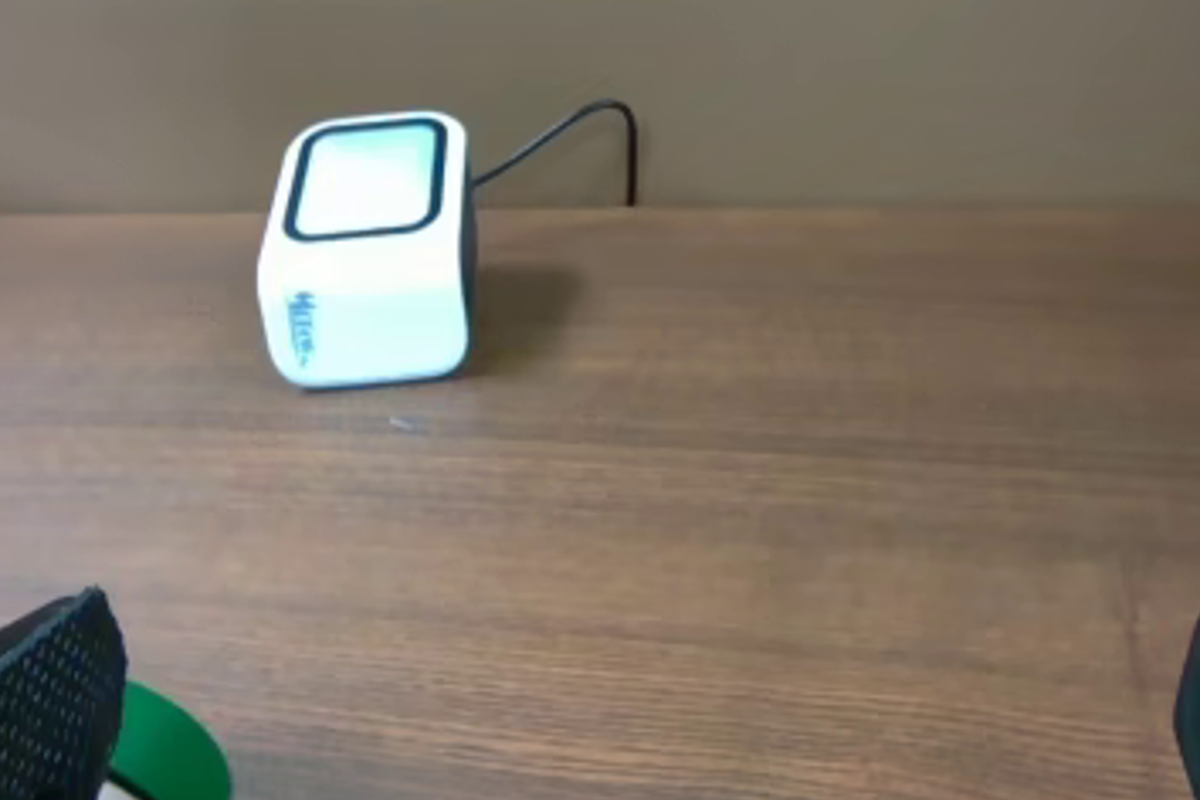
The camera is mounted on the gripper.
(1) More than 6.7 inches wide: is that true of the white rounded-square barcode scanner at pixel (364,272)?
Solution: nope
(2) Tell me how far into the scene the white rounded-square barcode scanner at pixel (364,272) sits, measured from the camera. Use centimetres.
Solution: 47.6
